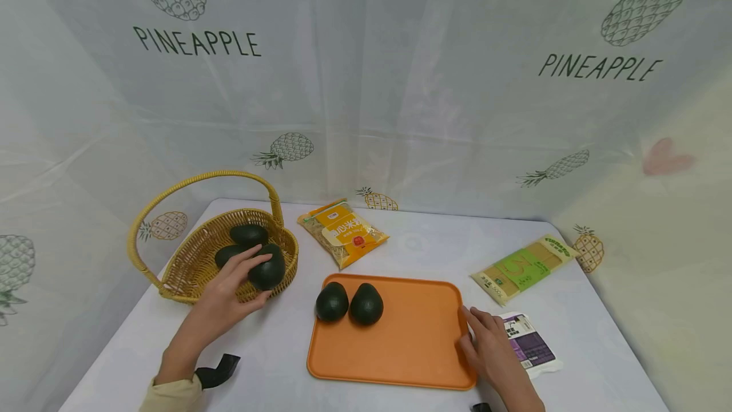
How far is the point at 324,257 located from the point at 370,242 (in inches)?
4.68

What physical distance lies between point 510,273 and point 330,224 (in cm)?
44.4

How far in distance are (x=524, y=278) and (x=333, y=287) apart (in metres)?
0.431

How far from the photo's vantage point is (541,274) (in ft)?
1.980

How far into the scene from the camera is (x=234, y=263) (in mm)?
410

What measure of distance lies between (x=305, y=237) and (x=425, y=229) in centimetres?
33.0

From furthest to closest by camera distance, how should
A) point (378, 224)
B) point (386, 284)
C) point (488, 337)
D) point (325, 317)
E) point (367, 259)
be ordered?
point (378, 224) → point (367, 259) → point (386, 284) → point (325, 317) → point (488, 337)

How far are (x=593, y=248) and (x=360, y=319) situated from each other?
0.610 m

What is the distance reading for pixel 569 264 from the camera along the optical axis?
0.632 meters

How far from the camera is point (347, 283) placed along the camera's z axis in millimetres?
557

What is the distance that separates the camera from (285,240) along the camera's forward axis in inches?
23.86

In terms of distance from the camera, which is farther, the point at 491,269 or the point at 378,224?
the point at 378,224

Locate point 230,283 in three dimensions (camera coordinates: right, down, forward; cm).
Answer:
(-19.6, 12.5, 37.8)

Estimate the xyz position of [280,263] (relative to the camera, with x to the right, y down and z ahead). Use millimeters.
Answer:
(-142, 107, 436)

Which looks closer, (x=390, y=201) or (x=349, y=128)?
(x=349, y=128)

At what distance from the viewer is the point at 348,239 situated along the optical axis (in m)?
0.624

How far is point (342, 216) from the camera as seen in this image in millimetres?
680

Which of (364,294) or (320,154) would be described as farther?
(320,154)

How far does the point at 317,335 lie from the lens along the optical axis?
49.8 centimetres

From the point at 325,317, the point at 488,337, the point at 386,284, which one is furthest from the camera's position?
the point at 386,284

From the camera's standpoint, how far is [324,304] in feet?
1.628

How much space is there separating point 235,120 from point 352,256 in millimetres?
407

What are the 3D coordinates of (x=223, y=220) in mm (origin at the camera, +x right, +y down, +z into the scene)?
(-337, 40, 618)
